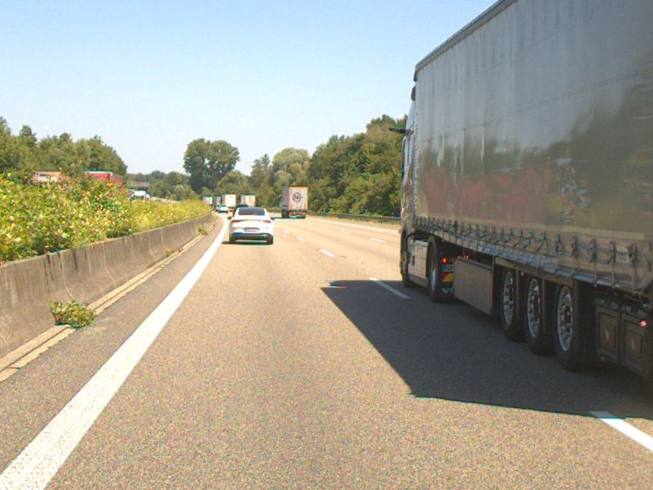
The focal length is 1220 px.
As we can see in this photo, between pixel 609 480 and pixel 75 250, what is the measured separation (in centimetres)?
1265

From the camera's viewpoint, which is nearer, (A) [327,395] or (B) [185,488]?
(B) [185,488]

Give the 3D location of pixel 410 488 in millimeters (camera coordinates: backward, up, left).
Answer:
(-6640, -1248, -446)

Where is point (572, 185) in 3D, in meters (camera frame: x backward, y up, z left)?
(-11.12, 0.51, -2.22)

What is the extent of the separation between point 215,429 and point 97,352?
4.34m

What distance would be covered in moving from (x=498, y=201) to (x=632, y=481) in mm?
8272

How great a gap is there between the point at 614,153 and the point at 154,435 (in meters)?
4.54

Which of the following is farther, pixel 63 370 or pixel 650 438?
pixel 63 370

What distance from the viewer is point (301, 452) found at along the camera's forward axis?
24.9 feet

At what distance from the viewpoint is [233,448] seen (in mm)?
7741

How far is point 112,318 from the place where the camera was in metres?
16.0

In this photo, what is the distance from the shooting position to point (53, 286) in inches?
639

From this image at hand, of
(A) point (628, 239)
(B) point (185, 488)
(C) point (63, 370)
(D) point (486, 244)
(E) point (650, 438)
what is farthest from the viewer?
(D) point (486, 244)

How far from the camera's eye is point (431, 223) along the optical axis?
20538 millimetres

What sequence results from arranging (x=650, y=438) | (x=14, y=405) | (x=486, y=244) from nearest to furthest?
(x=650, y=438), (x=14, y=405), (x=486, y=244)

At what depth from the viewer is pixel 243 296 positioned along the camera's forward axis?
20421 millimetres

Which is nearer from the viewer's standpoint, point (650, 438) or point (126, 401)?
point (650, 438)

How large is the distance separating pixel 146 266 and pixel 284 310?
11.3 m

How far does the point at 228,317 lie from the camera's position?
16.5 m

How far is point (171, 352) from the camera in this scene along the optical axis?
12483 mm

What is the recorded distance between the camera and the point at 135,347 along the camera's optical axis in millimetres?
12936

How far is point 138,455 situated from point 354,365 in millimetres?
4702

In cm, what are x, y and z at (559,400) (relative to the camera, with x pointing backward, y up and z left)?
(-990, -118, -186)
